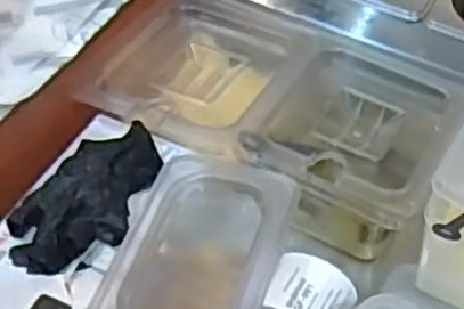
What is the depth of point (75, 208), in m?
0.572
